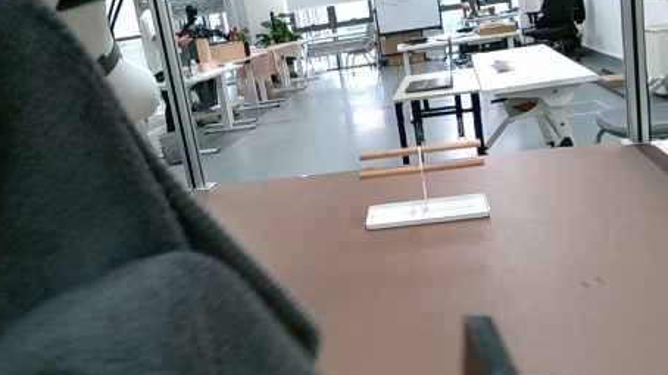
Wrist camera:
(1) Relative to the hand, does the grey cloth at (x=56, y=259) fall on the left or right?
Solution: left
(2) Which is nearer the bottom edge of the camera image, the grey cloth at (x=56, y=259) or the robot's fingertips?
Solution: the robot's fingertips
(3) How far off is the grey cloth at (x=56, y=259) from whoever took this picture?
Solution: about 0.156 m
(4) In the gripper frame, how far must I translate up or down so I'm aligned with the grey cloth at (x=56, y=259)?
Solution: up 0.024 m
